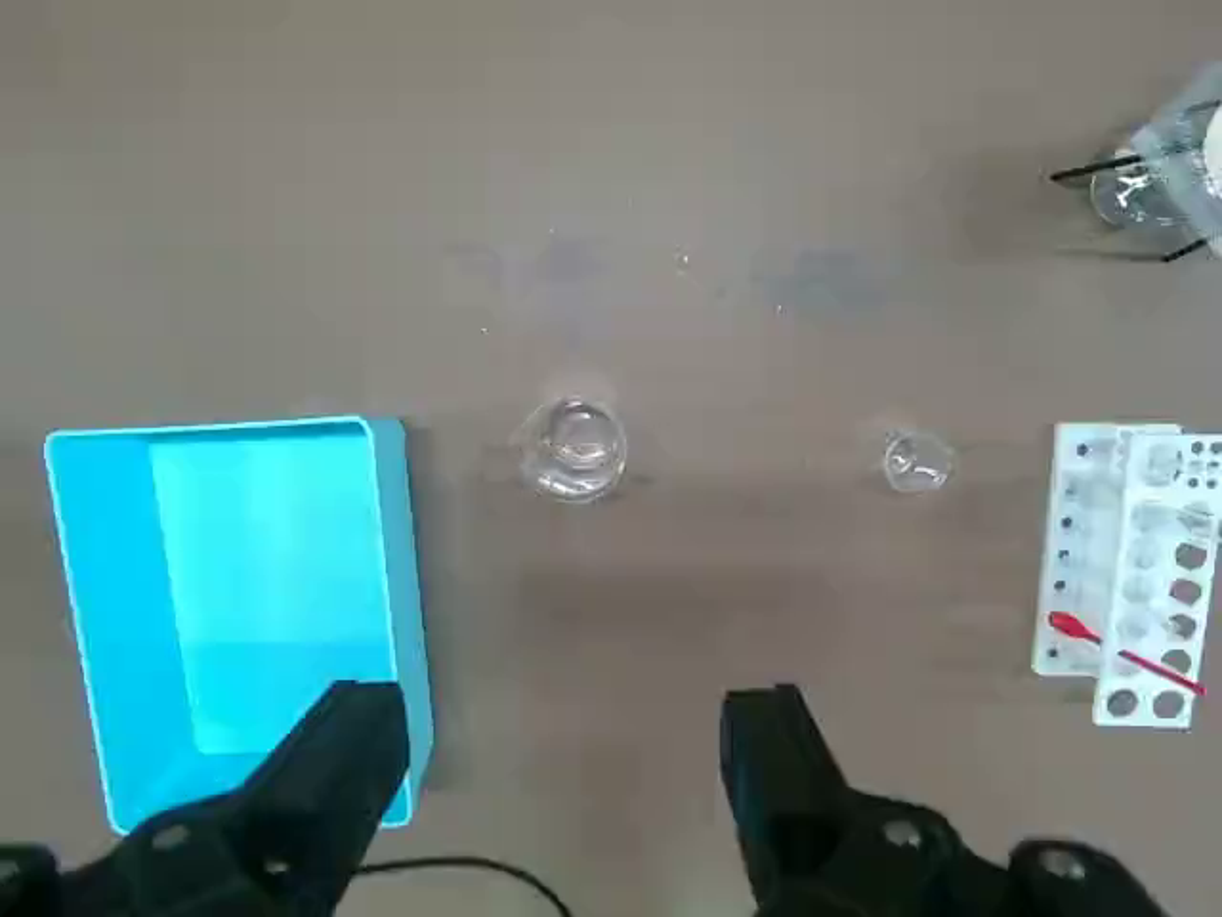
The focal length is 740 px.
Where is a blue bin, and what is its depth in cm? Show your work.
Position in the image: (392, 574)
Edge pixels: (77, 644), (422, 609)
Span in the image = √((422 − 77)² + (644 − 609)²) = 347 px
Actual span ≈ 26.6 cm
Distance = focal length × actual span ÷ span in the image = 740 × 26.6 ÷ 347 = 56.7 cm
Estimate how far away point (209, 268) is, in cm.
61.0
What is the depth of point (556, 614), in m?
0.651
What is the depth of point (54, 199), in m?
0.604
